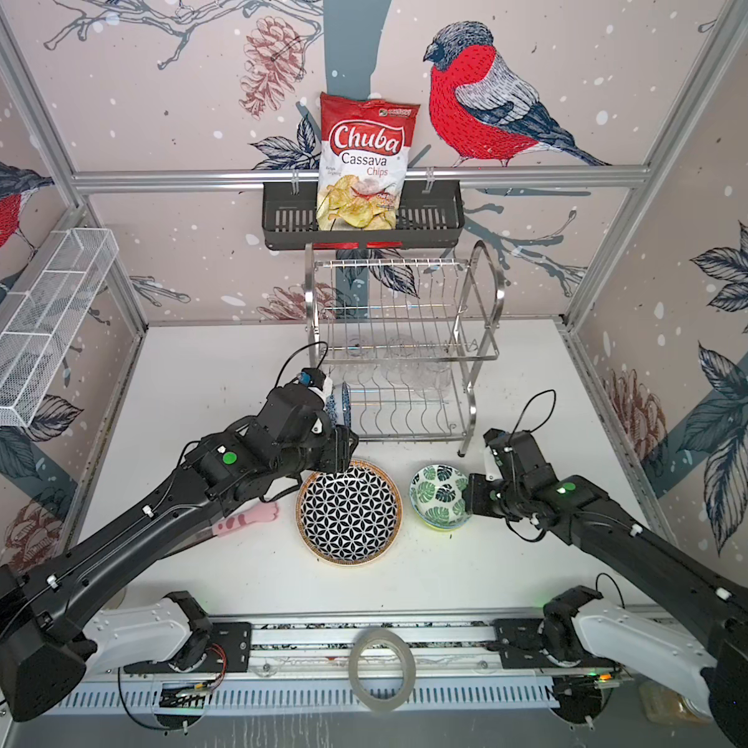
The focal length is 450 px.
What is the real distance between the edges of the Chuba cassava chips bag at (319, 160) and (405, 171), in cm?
16.7
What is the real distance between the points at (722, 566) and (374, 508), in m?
0.618
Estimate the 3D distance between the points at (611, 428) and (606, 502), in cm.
56.8
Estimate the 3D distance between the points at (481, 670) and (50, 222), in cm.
114.8
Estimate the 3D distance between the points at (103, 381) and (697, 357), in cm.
130.8
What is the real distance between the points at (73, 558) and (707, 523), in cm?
101.7
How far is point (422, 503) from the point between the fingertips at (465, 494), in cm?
8.3
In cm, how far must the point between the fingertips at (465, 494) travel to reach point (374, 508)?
17.4
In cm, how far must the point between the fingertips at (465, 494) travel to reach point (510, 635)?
23.2
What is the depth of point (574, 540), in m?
0.579
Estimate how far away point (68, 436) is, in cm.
96.3
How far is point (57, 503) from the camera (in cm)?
91.8
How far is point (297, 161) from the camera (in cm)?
95.9
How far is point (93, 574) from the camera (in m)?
0.418
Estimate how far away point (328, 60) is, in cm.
82.4
